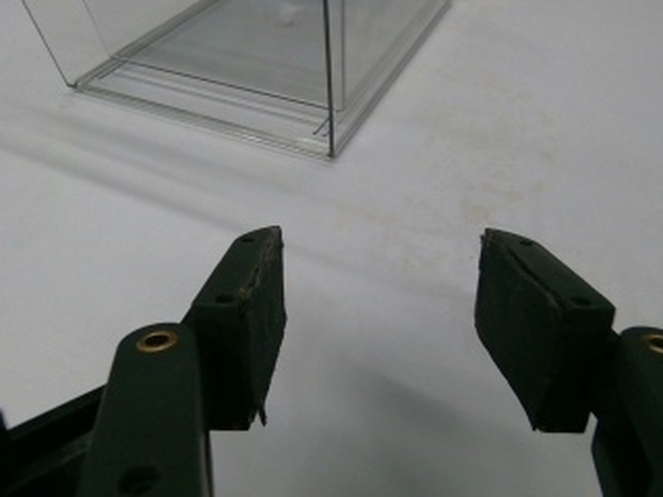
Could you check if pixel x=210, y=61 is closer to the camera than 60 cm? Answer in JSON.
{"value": true}
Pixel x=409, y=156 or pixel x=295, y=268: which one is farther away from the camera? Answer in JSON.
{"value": "pixel x=409, y=156"}
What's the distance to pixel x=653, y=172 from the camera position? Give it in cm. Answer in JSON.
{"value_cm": 18.8}
